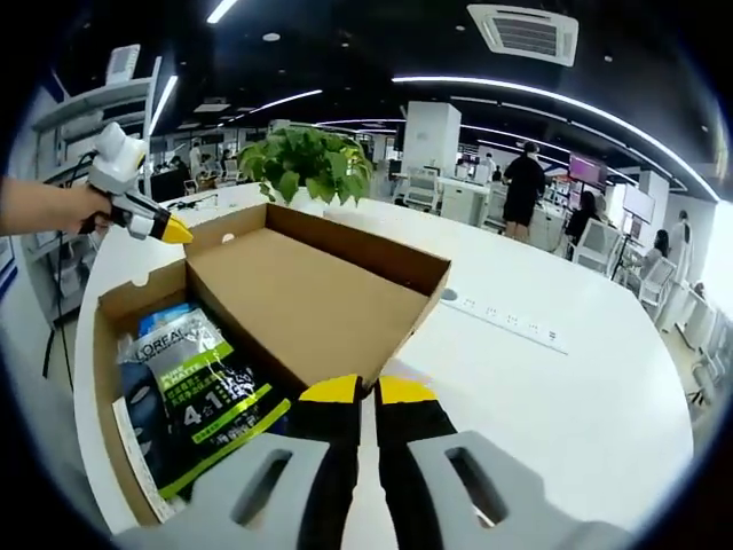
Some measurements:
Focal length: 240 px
Measured from the camera, pixel 243,132 is five hundred eleven centimetres away.
Checking pixel 322,346 against pixel 428,111, the one with less depth is pixel 322,346.
The z-distance from the camera to the soft pack at 189,384 is thirteen centimetres.
Checking pixel 462,322 against pixel 533,132, the farther from the camera turns out to be pixel 533,132.
Between pixel 463,175 and pixel 493,217, the one more in the foreground is pixel 493,217.
